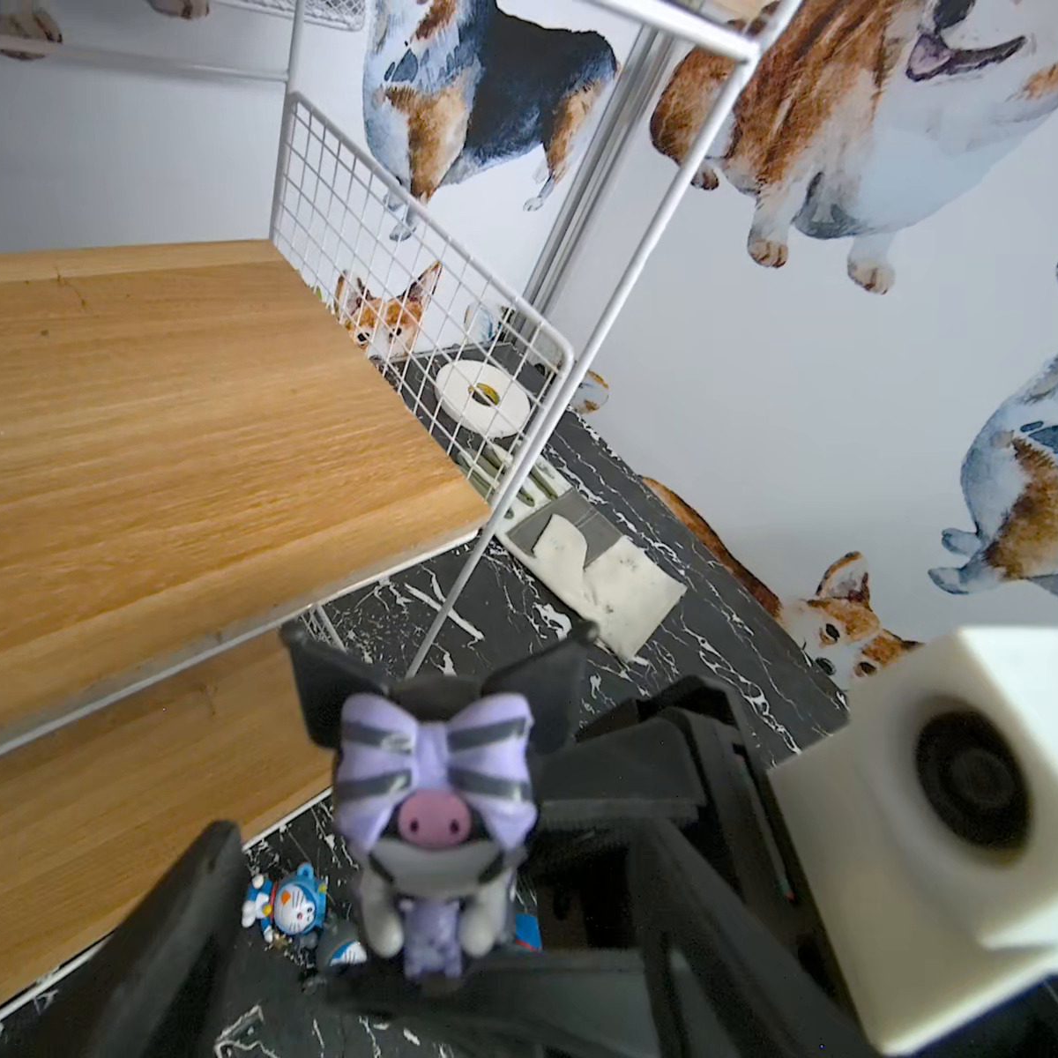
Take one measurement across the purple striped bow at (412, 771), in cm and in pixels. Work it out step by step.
Physical size ≈ 2.8 cm
Edges: (336, 775), (527, 767)
Size in pixels = sqrt((527 - 336)^2 + (775 - 767)^2) = 191 px
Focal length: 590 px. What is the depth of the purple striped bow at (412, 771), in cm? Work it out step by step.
Distance from the camera = focal length * physical size / size in pixels = 590 * 2.8 / 191 = 8.6 cm
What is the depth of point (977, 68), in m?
0.474
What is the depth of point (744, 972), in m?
0.066
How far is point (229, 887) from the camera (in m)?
0.080
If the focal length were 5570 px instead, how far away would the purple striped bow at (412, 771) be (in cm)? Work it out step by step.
Distance from the camera = focal length * physical size / size in pixels = 5570 * 2.8 / 191 = 81.7 cm
